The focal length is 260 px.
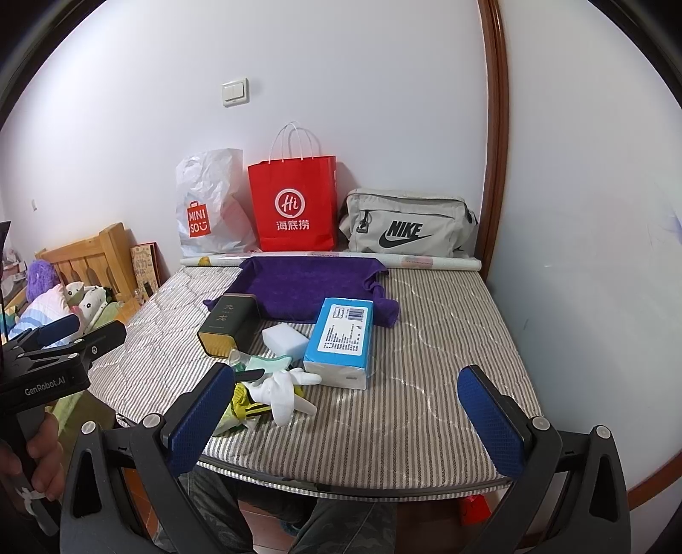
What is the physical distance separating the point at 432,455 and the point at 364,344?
193 mm

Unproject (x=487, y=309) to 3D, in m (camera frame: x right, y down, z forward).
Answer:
(0.322, 0.043, 0.540)

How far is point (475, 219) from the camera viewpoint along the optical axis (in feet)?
2.57

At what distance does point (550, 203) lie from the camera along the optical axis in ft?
1.48

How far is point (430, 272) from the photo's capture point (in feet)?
2.21

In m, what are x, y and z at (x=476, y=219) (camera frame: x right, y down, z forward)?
(0.439, -0.241, 0.793)

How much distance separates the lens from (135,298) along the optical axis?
2.861ft

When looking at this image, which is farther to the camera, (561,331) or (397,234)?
(397,234)

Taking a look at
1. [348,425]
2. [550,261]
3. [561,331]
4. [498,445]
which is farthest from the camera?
[550,261]

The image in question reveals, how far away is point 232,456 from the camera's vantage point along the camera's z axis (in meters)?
0.28

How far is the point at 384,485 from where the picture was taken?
25.7 cm

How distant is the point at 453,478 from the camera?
253mm

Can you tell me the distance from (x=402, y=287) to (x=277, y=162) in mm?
461

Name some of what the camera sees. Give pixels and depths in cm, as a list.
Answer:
- sock (281, 390): 30.3 cm

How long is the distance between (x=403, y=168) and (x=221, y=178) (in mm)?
532

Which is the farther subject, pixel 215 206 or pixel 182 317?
pixel 215 206

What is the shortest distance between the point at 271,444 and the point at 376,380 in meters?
0.19

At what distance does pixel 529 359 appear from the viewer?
555 millimetres
